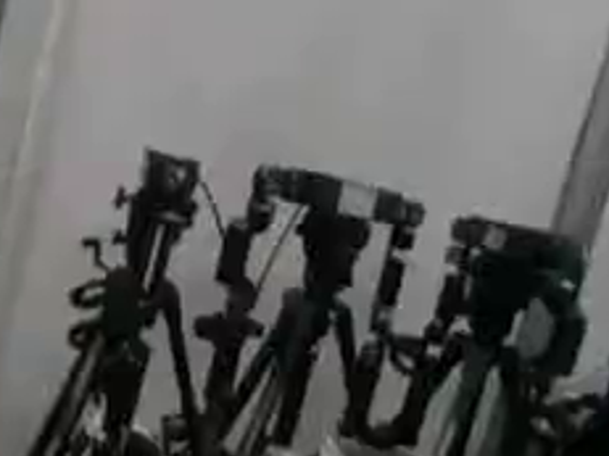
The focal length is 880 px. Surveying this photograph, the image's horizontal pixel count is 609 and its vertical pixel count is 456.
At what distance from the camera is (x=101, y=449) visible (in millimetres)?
1104

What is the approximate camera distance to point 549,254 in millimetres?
1280

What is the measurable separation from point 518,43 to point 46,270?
0.975 metres

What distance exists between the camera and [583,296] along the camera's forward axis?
1.851 meters

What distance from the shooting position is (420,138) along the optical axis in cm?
173.4

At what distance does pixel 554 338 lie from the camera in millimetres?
1234

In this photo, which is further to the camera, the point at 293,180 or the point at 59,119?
the point at 59,119

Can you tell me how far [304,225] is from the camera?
1311mm

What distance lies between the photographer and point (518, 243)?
52.25 inches

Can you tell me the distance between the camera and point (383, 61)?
5.560 feet

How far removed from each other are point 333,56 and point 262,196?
1.723 ft

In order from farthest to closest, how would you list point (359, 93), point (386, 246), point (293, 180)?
point (359, 93)
point (386, 246)
point (293, 180)

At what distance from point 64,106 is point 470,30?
76.6cm

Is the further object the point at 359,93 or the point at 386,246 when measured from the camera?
the point at 359,93

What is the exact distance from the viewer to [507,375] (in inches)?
53.77

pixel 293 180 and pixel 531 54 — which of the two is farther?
pixel 531 54

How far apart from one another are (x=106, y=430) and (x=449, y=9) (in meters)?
1.036

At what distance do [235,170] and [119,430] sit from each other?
65.5 centimetres

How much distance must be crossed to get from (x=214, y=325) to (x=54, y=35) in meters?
0.640

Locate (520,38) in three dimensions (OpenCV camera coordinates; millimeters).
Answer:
(390, -350, 1754)

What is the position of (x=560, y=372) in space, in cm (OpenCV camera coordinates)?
(33.2, 19.5, 123.2)

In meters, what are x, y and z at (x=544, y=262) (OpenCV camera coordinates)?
(0.324, 0.050, 1.292)

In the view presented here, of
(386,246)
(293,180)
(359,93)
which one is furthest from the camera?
(359,93)
